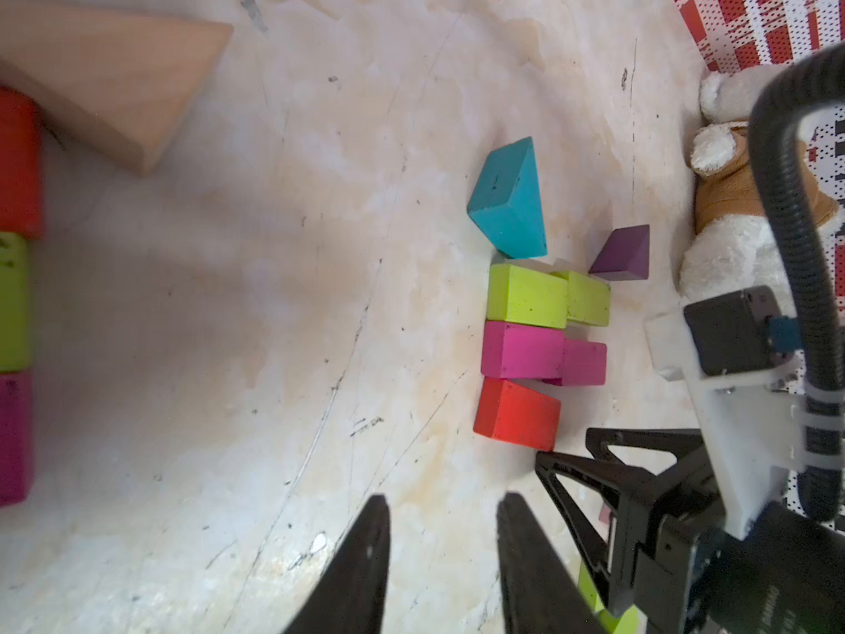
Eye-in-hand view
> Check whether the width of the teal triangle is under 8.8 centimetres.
yep
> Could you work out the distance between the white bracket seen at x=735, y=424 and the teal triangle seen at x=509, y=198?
13.4 centimetres
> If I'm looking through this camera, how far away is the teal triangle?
18.1 centimetres
